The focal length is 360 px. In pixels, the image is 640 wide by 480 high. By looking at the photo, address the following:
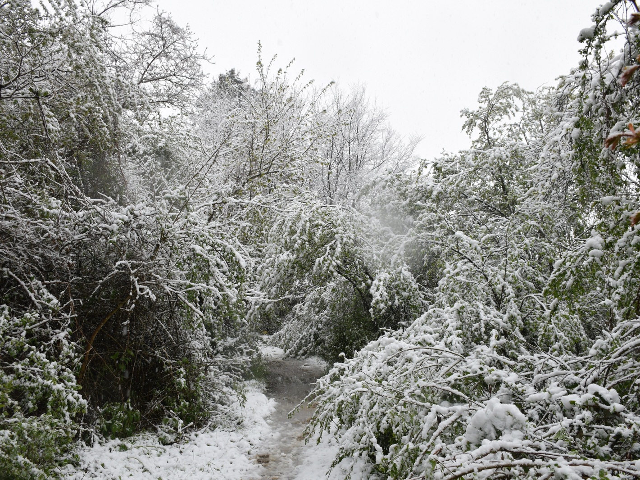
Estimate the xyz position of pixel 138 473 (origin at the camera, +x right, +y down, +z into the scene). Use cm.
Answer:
(-185, 238, 371)

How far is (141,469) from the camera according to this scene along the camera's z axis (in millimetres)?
3786

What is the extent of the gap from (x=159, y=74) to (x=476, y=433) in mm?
8726

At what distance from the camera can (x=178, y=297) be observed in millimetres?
4667

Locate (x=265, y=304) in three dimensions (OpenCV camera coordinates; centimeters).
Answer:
(-111, 130, 736)

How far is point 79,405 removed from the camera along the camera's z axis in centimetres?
321

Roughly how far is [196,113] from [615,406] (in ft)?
31.9

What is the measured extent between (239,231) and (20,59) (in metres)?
4.01

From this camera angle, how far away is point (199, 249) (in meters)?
4.60

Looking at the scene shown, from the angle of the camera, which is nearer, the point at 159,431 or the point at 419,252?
the point at 159,431

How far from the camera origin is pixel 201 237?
485 centimetres

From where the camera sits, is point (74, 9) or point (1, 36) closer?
point (1, 36)

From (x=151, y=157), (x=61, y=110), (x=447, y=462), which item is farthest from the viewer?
(x=151, y=157)

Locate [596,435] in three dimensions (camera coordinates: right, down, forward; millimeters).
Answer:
(1486, 1049, 1945)

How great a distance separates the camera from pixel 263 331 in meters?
13.0

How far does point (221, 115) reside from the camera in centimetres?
1413

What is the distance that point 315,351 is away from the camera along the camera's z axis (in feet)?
35.7

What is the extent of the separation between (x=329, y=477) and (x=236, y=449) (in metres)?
1.45

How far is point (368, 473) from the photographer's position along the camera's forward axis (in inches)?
155

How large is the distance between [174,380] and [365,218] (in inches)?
173

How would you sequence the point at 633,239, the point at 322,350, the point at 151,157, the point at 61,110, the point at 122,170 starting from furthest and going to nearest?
1. the point at 322,350
2. the point at 151,157
3. the point at 122,170
4. the point at 61,110
5. the point at 633,239

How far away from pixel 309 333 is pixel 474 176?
579 cm

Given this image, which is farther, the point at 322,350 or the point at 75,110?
the point at 322,350
